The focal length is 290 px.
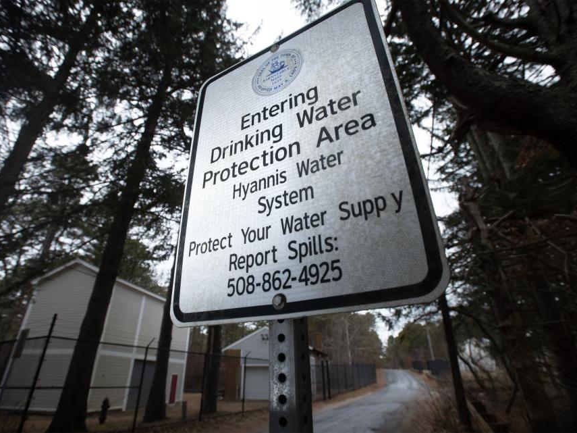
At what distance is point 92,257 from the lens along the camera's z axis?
16898mm

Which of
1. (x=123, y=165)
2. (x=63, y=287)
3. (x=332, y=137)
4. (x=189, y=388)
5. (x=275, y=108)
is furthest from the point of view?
(x=189, y=388)

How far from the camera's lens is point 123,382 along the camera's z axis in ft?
48.3

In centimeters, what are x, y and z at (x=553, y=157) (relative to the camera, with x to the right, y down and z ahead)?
(422, -95, 486)

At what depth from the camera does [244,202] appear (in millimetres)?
1029

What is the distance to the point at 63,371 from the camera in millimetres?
12721

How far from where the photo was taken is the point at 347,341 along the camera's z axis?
124ft

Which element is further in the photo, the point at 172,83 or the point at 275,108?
the point at 172,83

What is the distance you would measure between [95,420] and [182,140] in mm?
11337

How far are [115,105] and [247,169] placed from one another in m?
7.22

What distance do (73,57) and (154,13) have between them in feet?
5.49

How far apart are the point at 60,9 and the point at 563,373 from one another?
9480 millimetres

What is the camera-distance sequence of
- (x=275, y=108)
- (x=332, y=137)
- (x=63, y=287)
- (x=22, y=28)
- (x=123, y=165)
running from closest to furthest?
(x=332, y=137) < (x=275, y=108) < (x=22, y=28) < (x=123, y=165) < (x=63, y=287)

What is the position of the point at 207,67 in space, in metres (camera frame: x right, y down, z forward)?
(-2.00, -3.66, 7.20)

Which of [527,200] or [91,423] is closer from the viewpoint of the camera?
[527,200]

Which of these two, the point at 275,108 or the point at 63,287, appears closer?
the point at 275,108

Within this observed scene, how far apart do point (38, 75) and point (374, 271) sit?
242 inches

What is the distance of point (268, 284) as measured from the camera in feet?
2.80

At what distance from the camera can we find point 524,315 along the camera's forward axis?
6.65 metres

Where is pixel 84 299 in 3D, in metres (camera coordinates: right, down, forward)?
(-10.57, 4.29, 14.88)

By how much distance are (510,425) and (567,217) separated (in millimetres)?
5555

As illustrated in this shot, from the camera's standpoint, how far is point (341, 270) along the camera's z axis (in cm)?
77

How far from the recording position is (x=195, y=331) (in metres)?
34.1
